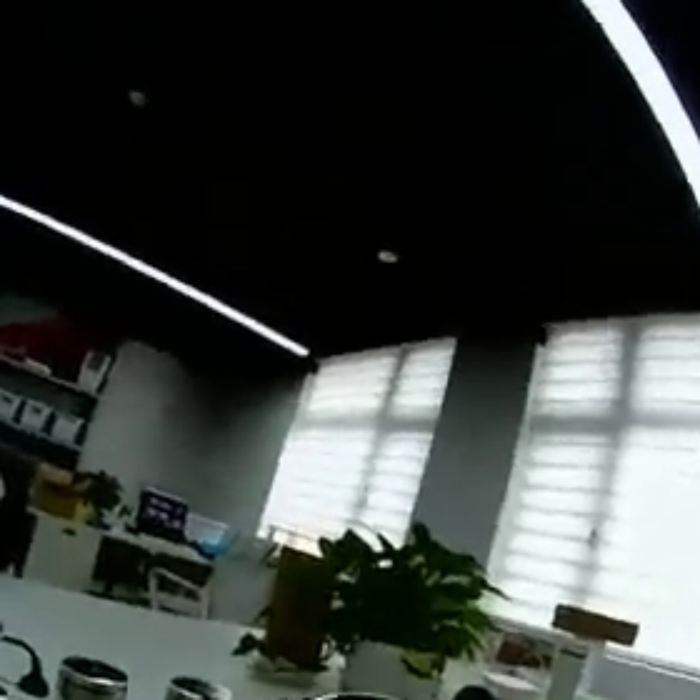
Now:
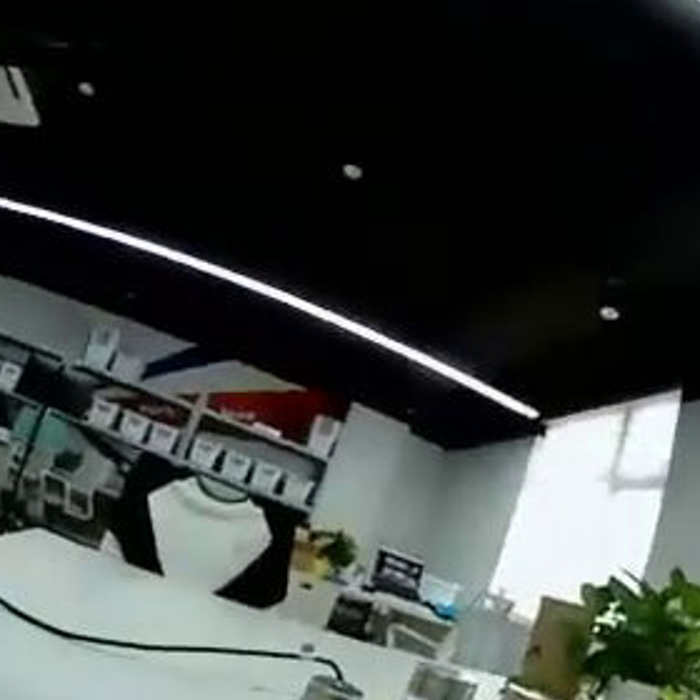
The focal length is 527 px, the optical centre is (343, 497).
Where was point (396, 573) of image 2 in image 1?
[160, 514]
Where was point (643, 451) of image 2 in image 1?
[415, 395]
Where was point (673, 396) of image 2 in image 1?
[449, 342]
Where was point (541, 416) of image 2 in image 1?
[312, 354]
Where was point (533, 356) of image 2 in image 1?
[307, 295]
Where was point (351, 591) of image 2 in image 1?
[114, 534]
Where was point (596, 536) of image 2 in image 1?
[363, 478]
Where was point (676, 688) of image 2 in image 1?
[422, 648]
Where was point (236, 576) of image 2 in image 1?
out of view
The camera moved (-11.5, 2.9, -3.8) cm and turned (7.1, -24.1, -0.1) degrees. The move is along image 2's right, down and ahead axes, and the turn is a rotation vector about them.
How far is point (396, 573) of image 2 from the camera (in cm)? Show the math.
Same point in image 1: (160, 514)
Lens distortion: too large to triangulate
Depth ≈ 346.8 cm
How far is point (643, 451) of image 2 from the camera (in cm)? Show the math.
Same point in image 1: (415, 395)
Lens distortion: too large to triangulate
Depth ≈ 313.0 cm
